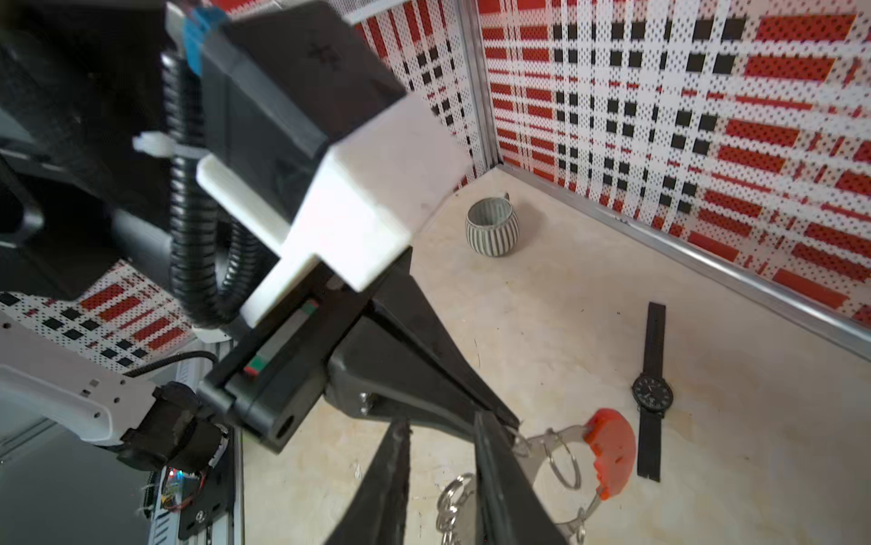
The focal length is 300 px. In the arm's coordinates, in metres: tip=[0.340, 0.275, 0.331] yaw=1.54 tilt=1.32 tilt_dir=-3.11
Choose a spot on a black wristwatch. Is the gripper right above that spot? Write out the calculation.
Black wristwatch: pixel (651, 390)
Where the gripper would land: below the picture
Offset right in the picture: about 0.188 m
Offset up in the picture: about 0.150 m
Picture right, in the arm's axes = (cos(yaw), sin(yaw)) = (cos(1.54), sin(1.54)) = (0.031, 1.000)
Picture up, in the arm's axes = (-sin(yaw), cos(yaw)) = (-1.000, 0.031)
Move = offset right * picture right + offset up * picture up = 0.188 * (0.031, 1.000) + 0.150 * (-1.000, 0.031) = (-0.144, 0.193) m
Target = tip + move = (0.340, 0.275) + (-0.144, 0.193) = (0.196, 0.468) m
Length of the move = sqrt((-0.144)^2 + 0.193^2) = 0.241 m
Lined up (within 0.02 m)? 0.241 >= 0.02, so no
